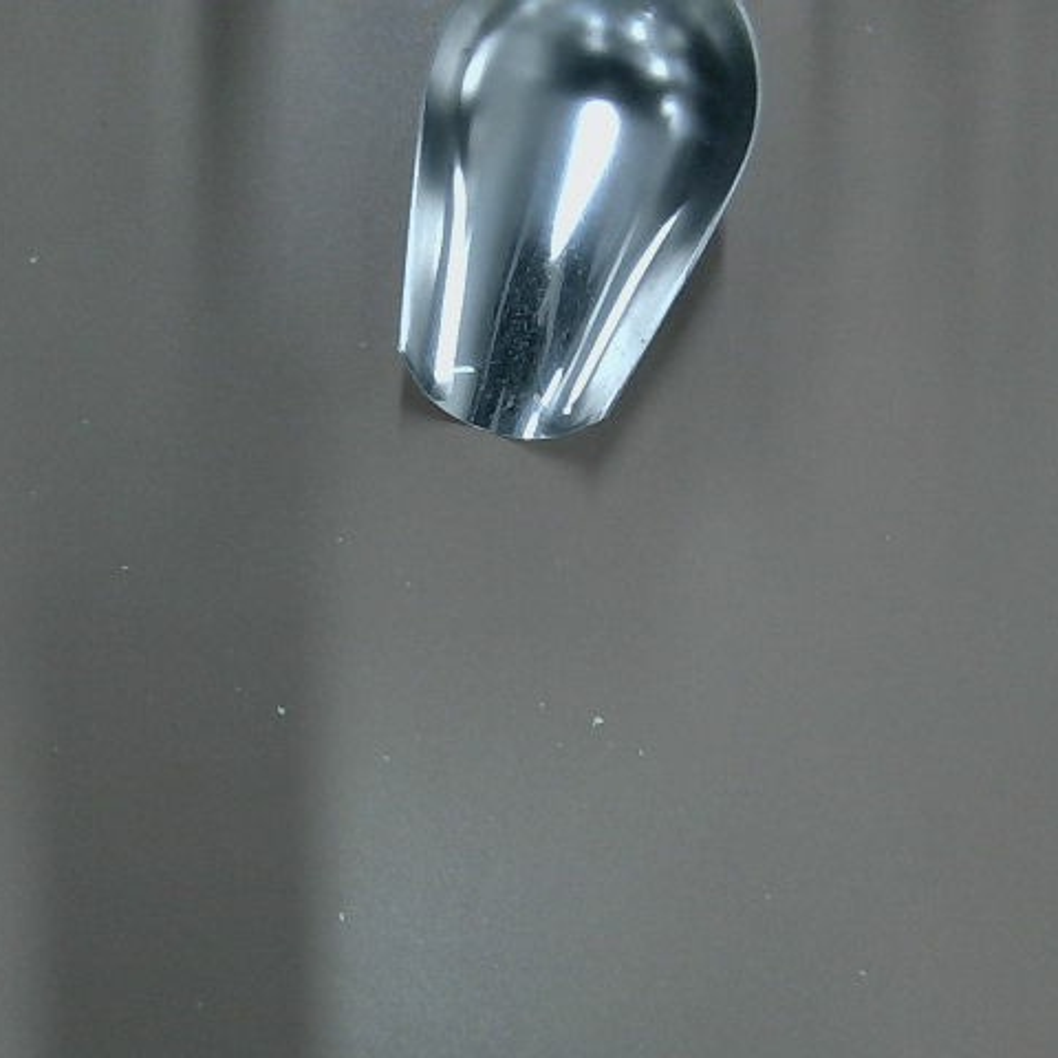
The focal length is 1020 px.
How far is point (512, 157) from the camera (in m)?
0.308
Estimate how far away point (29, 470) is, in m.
0.329
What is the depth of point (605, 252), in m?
0.310
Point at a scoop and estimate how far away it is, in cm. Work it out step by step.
Position in the image: (585, 137)
Endpoints: (414, 199), (714, 228)
Size in the image = √((714 - 414)² + (228 - 199)²) = 301 px
Real size ≈ 9.1 cm
Distance from the camera = focal length · real size / size in the image = 1020 · 9.1 / 301 = 30.8 cm
